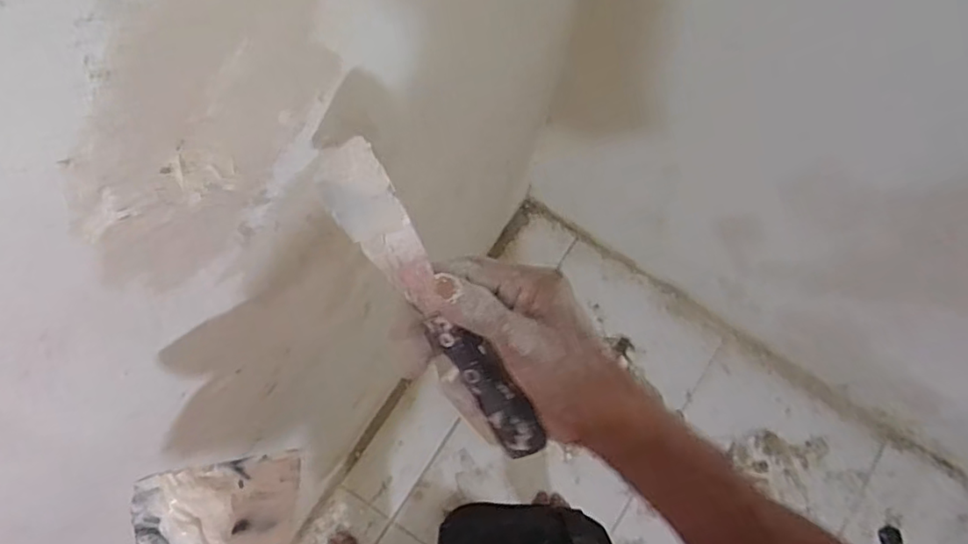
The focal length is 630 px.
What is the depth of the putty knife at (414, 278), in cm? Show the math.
Opposite edges: (330, 148), (524, 458)
Actual span parallel to the image plane ≈ 20.9 cm
Span in the image = √((524 − 330)² + (458 − 148)²) = 366 px
Distance = focal length × actual span / span in the image = 630 × 20.9 / 366 = 36.0 cm
